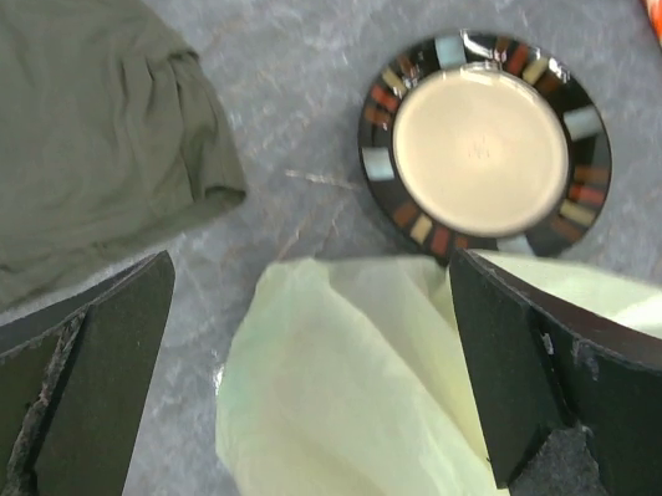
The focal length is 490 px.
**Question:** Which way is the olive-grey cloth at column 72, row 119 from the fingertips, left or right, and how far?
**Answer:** Around 20.1 cm left.

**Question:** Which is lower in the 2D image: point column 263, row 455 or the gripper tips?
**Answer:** In the 2D image, point column 263, row 455 appears lower than the gripper tips.

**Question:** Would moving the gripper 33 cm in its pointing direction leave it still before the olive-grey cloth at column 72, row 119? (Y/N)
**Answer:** N

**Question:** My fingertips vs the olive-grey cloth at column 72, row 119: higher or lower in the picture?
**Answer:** In the picture, the fingertips appear lower than the olive-grey cloth at column 72, row 119.

